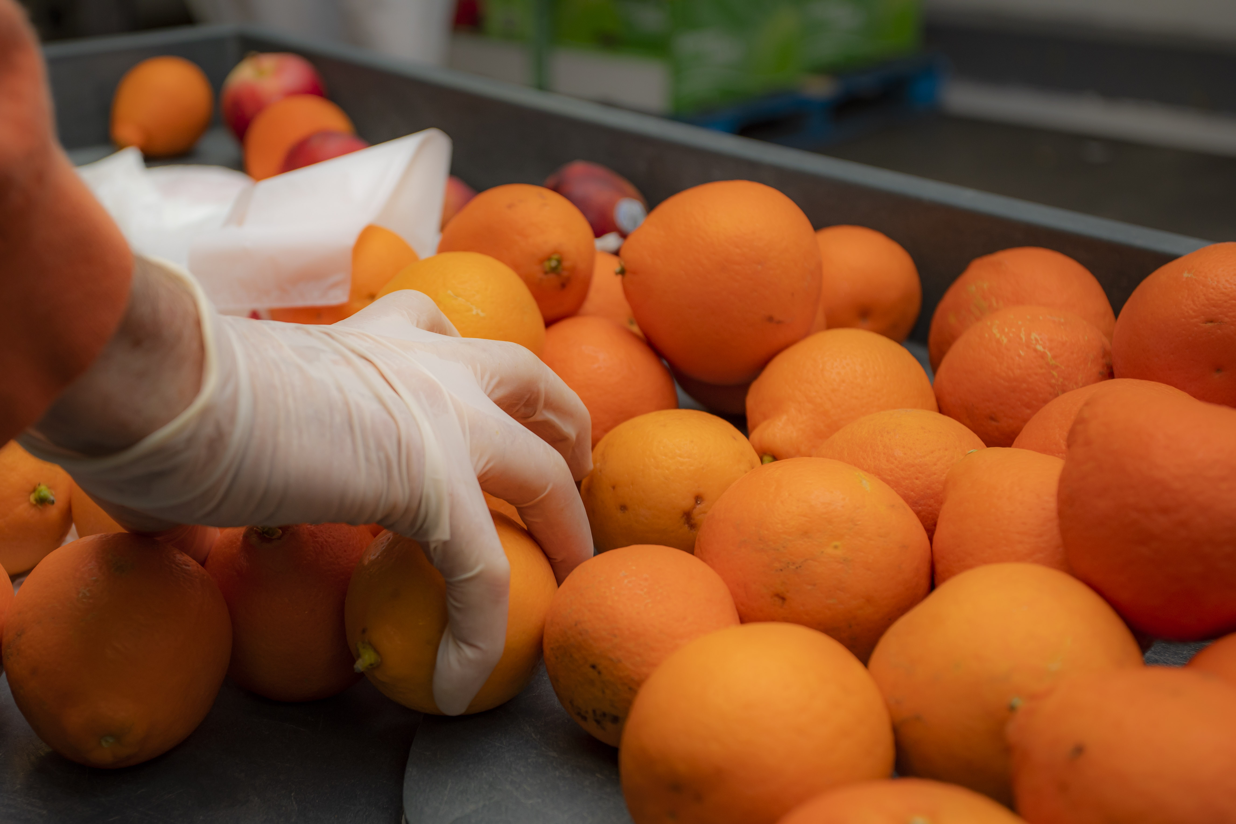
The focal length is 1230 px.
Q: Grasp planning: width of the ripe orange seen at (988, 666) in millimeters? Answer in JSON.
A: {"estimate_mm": 69}
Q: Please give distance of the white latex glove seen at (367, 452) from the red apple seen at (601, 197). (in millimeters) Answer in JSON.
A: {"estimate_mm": 387}
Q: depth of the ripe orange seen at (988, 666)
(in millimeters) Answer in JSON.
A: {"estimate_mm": 345}
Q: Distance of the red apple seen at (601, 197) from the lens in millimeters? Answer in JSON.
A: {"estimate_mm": 740}
